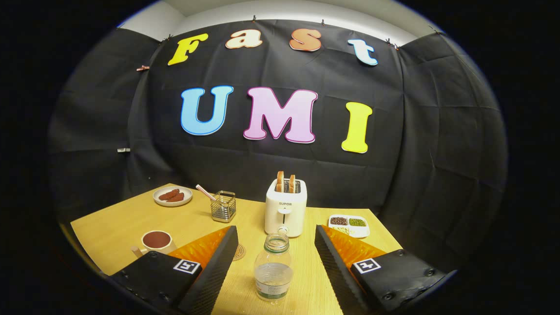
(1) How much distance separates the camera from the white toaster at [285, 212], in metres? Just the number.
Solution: 0.389
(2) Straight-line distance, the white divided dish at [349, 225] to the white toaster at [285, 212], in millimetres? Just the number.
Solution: 254
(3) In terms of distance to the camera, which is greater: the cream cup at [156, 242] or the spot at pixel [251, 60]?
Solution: spot at pixel [251, 60]
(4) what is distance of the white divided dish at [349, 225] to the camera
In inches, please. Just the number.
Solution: 18.1
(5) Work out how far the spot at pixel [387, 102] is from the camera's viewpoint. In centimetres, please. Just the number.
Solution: 70.0
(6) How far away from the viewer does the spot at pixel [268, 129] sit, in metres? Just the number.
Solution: 0.726
